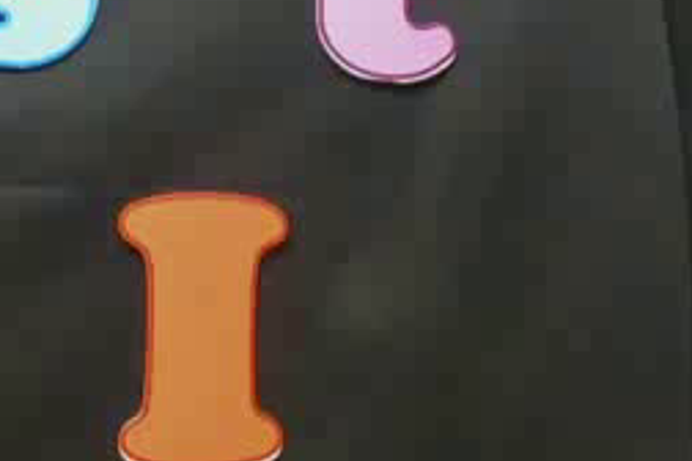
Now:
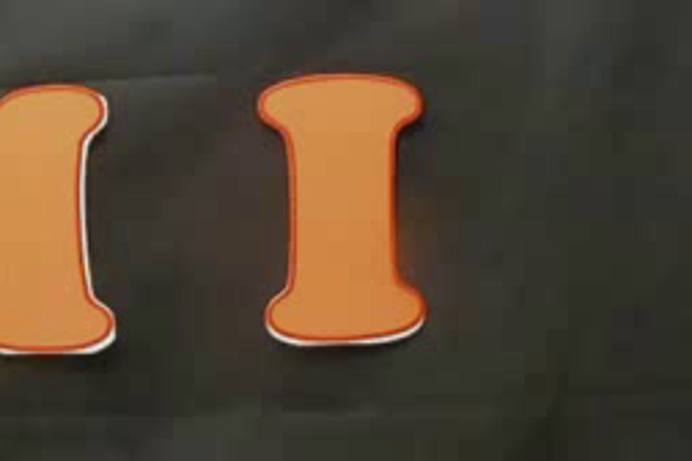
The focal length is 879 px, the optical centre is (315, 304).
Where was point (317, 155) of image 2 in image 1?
[177, 277]
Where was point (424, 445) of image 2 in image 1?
out of view
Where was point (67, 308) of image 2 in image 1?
out of view
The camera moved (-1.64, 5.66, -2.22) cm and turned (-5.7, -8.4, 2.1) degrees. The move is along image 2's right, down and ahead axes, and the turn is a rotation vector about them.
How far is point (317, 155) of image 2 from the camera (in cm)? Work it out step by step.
Same point in image 1: (177, 277)
Lens distortion: too large to triangulate
Estimated depth ≈ 91.4 cm
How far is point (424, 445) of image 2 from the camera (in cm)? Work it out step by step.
Same point in image 1: out of view, so can't triangulate
Estimated depth ≈ 93.0 cm
